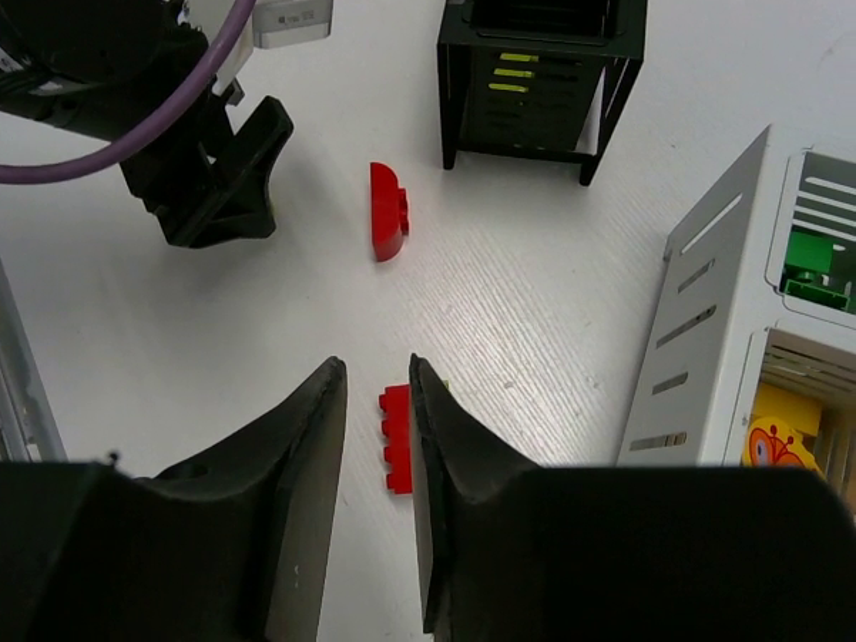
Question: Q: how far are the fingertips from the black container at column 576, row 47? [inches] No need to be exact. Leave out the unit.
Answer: 9

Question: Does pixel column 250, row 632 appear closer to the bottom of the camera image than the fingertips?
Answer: yes

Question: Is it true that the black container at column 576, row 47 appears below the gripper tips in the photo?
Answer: no

